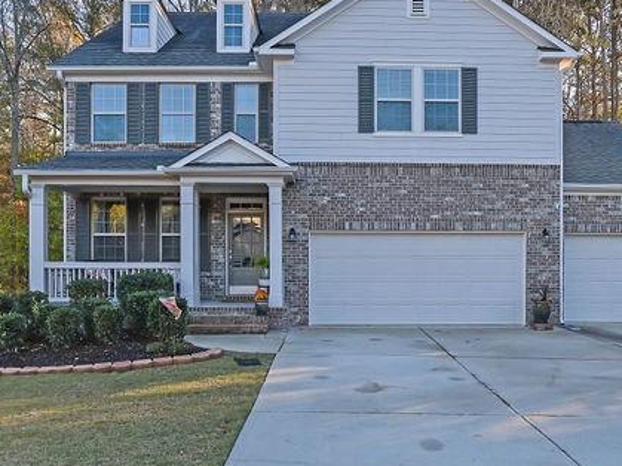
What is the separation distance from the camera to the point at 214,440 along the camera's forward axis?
18.1 ft

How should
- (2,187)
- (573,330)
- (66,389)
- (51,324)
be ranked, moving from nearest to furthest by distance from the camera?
(66,389) < (51,324) < (573,330) < (2,187)

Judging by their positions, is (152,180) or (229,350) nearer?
(229,350)

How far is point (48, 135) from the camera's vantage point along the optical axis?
24628 millimetres

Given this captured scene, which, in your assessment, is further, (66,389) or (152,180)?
(152,180)

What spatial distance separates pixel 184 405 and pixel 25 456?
1.85m

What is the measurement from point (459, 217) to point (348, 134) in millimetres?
2807

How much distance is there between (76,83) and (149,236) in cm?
386

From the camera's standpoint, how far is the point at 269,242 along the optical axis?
1391 cm

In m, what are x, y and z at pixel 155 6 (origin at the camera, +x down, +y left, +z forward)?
(-5.19, 3.57, 16.34)

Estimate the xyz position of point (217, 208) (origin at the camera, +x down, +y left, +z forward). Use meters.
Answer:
(-0.51, 2.06, 15.38)

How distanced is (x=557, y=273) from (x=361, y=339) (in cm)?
477

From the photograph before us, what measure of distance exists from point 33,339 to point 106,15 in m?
17.2

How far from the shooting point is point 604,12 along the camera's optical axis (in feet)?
78.1

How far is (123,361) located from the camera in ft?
31.1

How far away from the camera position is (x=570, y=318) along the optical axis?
46.5ft

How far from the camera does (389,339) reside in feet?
38.1

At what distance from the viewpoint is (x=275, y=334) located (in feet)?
40.8

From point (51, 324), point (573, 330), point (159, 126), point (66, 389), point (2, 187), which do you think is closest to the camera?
point (66, 389)

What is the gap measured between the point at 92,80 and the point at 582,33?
16.6 meters

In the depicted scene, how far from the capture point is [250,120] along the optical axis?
15647mm

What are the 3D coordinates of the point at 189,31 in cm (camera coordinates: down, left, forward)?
(-498, 301, 1760)

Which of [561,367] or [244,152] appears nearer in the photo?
[561,367]
